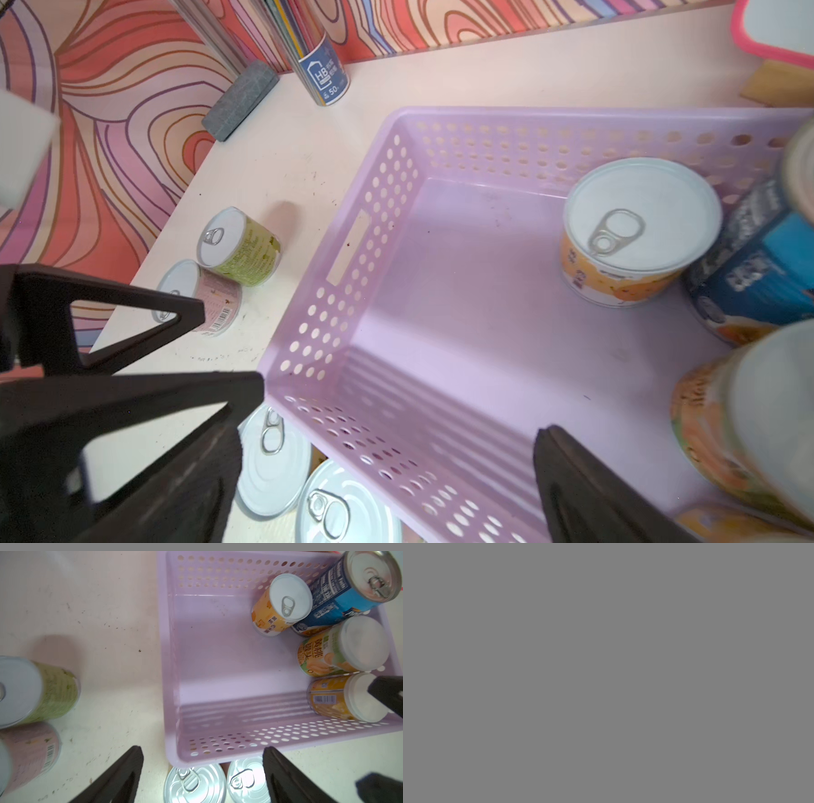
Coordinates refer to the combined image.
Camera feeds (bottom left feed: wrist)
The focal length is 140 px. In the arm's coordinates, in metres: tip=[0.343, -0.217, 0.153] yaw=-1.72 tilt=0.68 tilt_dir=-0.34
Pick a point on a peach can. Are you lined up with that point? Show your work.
Peach can: at (315, 658)
Where the gripper would land if lowered vertically: (189, 725)
Error right in the image ≈ 0.211 m
Error up in the image ≈ 0.104 m
Image right, in the arm's axes = (cos(yaw), sin(yaw)) = (cos(-1.72), sin(-1.72)) = (-0.149, -0.989)
Image up, in the arm's axes = (-sin(yaw), cos(yaw)) = (0.989, -0.149)
Move = error right · image right + error up · image up = 0.211 · (-0.149, -0.989) + 0.104 · (0.989, -0.149) = (0.071, -0.224) m
Target = tip + move = (0.343, -0.217) + (0.071, -0.224) = (0.414, -0.441) m
Distance to move = √(0.071² + (-0.224)²) = 0.235 m
Lined up (within 0.02 m)? 0.235 ≥ 0.02, so no
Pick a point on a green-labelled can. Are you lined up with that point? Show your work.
Green-labelled can: at (54, 693)
Where the gripper would land if lowered vertically: (189, 725)
Error right in the image ≈ -0.169 m
Error up in the image ≈ 0.044 m
Image right, in the arm's axes = (cos(yaw), sin(yaw)) = (cos(-1.72), sin(-1.72)) = (-0.149, -0.989)
Image up, in the arm's axes = (-sin(yaw), cos(yaw)) = (0.989, -0.149)
Move = error right · image right + error up · image up = -0.169 · (-0.149, -0.989) + 0.044 · (0.989, -0.149) = (0.069, 0.161) m
Target = tip + move = (0.343, -0.217) + (0.069, 0.161) = (0.412, -0.056) m
Distance to move = √(0.069² + 0.161²) = 0.175 m
Lined up (within 0.02 m)? 0.175 ≥ 0.02, so no
